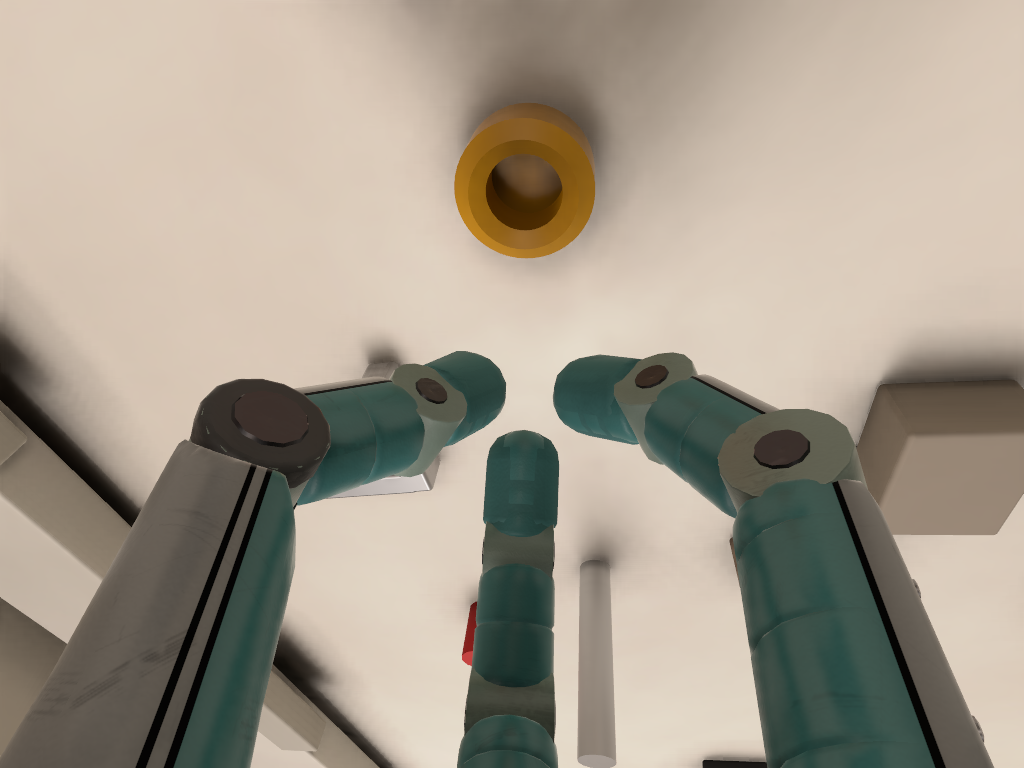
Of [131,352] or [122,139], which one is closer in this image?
[122,139]

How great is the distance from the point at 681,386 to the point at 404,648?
0.352 m

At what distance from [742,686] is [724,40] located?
0.376m

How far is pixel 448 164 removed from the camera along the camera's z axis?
0.172m

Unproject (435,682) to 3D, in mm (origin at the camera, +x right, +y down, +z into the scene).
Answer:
(-57, 221, 414)

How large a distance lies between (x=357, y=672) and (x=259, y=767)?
0.143 meters

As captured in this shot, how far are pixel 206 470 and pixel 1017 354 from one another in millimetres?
246

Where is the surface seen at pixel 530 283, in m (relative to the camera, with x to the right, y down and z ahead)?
(0.006, -0.035, 0.195)

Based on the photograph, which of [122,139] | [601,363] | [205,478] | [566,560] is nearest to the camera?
[205,478]

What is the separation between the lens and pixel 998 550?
25.7 centimetres

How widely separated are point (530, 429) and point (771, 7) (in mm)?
161

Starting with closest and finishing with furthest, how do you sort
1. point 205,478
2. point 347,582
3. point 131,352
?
point 205,478 → point 131,352 → point 347,582

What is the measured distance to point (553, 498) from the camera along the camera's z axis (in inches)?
5.28

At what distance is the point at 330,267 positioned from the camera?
0.199m

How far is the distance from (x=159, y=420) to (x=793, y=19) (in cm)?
28.5

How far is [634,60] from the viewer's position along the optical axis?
0.149 meters

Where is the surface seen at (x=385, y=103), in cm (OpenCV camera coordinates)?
(-3.7, -8.1, 16.2)

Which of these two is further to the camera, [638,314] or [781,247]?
[638,314]

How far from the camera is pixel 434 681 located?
413 mm

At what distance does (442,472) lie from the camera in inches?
10.36

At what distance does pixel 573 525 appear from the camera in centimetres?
27.8

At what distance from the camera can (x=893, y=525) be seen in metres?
0.212

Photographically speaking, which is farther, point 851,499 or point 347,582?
point 347,582
